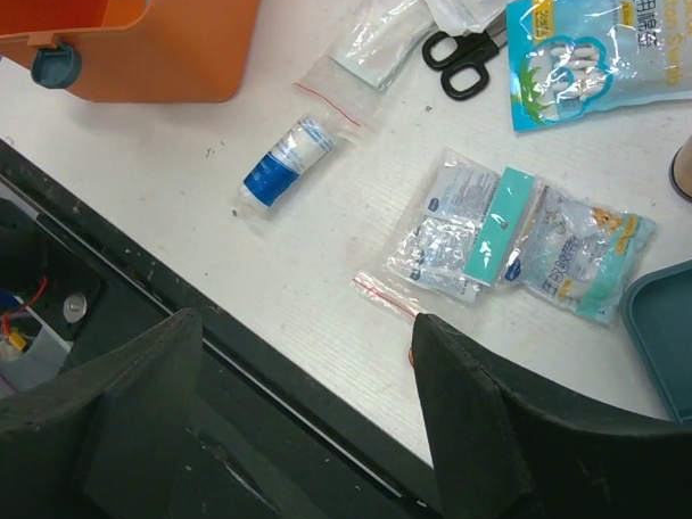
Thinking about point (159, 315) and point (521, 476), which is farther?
point (159, 315)

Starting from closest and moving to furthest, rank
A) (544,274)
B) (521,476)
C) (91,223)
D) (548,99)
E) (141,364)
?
(521,476) < (141,364) < (544,274) < (548,99) < (91,223)

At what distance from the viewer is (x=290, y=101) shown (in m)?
0.43

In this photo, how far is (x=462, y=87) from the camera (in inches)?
14.86

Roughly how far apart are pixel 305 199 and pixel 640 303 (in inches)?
9.64

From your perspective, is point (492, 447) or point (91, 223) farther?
point (91, 223)

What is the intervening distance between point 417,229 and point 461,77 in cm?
12.4

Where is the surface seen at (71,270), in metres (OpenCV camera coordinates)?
(-0.272, 0.011, 0.471)

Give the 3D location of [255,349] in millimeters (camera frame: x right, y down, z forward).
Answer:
(-74, 74, 400)

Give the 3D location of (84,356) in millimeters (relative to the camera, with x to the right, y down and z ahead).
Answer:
(-249, 93, 454)

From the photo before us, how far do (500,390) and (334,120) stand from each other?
33.8 centimetres

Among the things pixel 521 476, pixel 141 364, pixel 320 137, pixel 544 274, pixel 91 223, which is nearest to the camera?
pixel 521 476

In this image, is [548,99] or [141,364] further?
[548,99]

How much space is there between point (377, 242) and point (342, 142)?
3.53 inches

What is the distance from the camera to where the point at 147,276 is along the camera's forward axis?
453 mm

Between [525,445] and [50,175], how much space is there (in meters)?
0.58

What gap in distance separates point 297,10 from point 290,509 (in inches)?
16.45

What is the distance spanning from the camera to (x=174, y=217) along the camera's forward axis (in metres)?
0.45

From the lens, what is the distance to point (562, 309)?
1.076 ft

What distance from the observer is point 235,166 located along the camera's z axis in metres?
0.44

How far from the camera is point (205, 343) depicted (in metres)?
0.42

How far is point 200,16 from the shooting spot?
1.231 ft

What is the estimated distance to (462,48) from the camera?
0.38 metres
